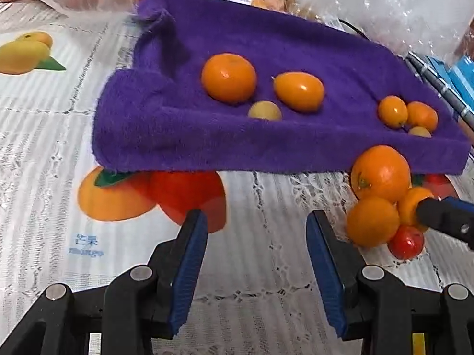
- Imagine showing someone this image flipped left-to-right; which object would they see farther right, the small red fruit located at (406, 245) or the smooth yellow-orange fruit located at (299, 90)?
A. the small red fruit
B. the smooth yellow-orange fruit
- B
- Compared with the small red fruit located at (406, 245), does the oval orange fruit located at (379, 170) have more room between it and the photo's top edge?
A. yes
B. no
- B
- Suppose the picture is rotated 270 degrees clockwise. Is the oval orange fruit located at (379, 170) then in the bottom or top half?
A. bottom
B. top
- B
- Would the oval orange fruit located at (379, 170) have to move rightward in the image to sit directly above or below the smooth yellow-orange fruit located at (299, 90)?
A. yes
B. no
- B
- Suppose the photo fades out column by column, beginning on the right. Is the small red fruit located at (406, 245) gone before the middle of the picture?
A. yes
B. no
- A
